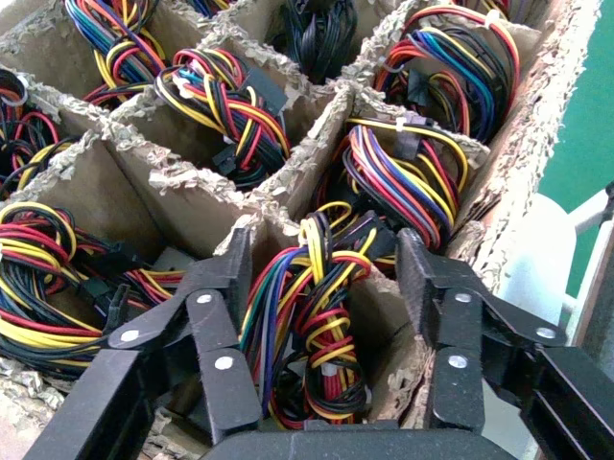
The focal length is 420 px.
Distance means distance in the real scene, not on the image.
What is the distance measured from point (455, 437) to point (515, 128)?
0.586ft

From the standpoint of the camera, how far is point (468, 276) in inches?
4.91

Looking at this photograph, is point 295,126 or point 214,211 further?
point 295,126

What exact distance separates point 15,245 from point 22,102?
0.292ft

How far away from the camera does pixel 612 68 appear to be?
1.646m

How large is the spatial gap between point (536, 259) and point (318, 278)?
40.6 centimetres

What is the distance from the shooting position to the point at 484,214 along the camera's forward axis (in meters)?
0.188

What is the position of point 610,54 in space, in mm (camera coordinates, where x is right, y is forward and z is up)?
(1199, 1678, 696)

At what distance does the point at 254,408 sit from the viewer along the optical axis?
0.254ft

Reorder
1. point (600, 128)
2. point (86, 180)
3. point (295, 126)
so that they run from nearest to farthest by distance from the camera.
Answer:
point (86, 180) < point (295, 126) < point (600, 128)

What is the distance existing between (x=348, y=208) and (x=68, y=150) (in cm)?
13.5

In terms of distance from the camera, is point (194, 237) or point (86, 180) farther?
point (194, 237)

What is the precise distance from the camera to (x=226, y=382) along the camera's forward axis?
8.3cm

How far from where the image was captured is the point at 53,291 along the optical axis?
159 millimetres

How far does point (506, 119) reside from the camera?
0.766 feet

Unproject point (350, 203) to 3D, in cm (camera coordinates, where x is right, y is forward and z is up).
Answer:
(2.2, 21.7, 1.4)

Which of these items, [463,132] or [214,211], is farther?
[463,132]

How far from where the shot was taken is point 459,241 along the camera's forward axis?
0.184 meters

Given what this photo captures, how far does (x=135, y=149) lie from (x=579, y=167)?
1.594m

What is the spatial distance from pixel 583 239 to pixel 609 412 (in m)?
0.522

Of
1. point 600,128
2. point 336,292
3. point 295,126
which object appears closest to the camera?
point 336,292

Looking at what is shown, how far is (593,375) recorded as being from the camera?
0.087 m

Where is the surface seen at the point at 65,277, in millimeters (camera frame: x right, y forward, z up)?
(-98, 167, -19)
